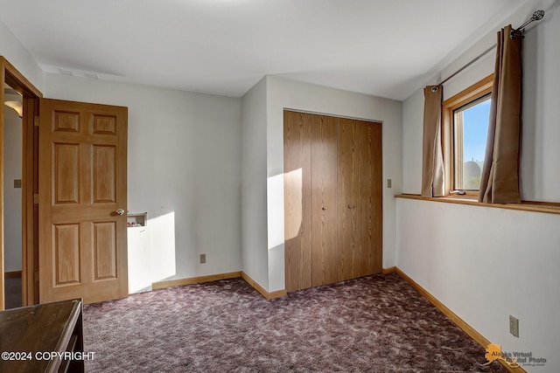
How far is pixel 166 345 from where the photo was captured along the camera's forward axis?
6.94 ft

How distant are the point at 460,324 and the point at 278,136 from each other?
239cm

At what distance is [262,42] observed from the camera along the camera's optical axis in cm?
231

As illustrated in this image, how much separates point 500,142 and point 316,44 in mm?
1578

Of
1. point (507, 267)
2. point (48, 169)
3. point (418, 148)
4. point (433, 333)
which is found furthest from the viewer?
point (418, 148)

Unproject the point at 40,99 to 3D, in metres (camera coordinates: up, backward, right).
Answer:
(0.84, -2.67, -2.31)

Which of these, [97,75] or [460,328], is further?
[97,75]

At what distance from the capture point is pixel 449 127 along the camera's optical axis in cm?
295

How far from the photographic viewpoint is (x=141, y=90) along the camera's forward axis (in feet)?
10.5

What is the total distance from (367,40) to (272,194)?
1.67 meters

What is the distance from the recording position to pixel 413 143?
11.6 feet

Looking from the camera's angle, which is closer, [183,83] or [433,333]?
[433,333]

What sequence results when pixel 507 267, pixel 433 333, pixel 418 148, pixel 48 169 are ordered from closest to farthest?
pixel 507 267 < pixel 433 333 < pixel 48 169 < pixel 418 148

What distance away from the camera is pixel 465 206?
7.74 ft

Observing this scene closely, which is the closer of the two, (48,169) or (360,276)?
(48,169)

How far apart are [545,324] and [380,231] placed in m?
2.14

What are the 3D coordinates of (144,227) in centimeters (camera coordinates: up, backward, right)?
(-46, -310, -151)

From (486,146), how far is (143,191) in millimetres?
3339

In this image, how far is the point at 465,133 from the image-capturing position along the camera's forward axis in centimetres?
279

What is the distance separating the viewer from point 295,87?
3.11m

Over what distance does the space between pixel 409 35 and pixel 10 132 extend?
505cm

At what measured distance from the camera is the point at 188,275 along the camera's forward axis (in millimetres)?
3404

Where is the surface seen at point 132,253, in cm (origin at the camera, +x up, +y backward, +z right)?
(-74, -306, -163)
